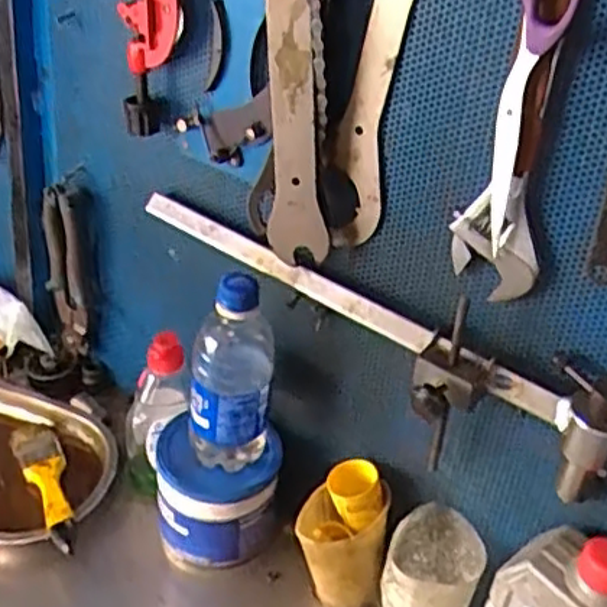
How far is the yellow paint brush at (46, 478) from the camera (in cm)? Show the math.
Opposite edges: (17, 428), (72, 553)
Real span parallel to the image plane: about 12.0 cm
Span in the image = sqrt((72 - 17)^2 + (553 - 428)^2) = 137 px
Focal length: about 820 px
Distance = focal length * real span / span in the image = 820 * 12.0 / 137 = 71.8 cm
